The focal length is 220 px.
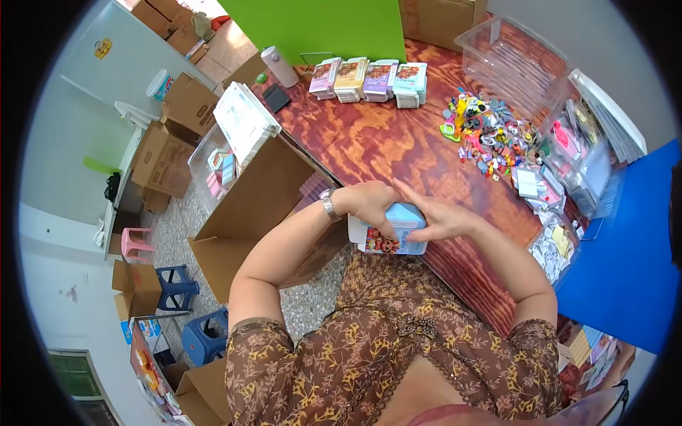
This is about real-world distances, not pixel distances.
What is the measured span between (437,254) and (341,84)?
0.566m

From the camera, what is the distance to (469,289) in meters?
0.472

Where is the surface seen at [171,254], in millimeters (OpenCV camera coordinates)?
(-1759, 374, 1529)

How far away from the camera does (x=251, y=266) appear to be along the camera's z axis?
28.8cm

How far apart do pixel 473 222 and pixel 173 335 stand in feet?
8.607

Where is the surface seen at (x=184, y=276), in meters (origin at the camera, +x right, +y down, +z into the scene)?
(-1.490, 0.533, 1.434)

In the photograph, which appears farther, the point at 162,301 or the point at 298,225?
the point at 162,301

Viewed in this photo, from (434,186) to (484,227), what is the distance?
0.237 m

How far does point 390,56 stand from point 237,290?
741 millimetres

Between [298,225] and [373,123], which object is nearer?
[298,225]

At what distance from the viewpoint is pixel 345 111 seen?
2.078 feet

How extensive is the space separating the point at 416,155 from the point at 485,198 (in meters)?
0.218

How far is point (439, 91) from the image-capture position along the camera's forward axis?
0.574 m

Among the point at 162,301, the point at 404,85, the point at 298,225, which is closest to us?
the point at 298,225

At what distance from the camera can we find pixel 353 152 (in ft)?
1.969

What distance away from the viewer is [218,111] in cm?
76.5

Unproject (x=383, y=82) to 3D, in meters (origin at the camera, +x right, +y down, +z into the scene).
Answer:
(0.084, -0.391, 0.554)

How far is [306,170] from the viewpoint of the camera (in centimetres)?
102.8

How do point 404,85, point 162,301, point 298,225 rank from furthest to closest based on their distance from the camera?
point 162,301, point 404,85, point 298,225

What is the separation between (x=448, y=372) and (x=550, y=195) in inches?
22.31

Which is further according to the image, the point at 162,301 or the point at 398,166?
the point at 162,301

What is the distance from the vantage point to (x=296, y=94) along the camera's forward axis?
698mm

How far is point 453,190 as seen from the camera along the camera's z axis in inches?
20.42
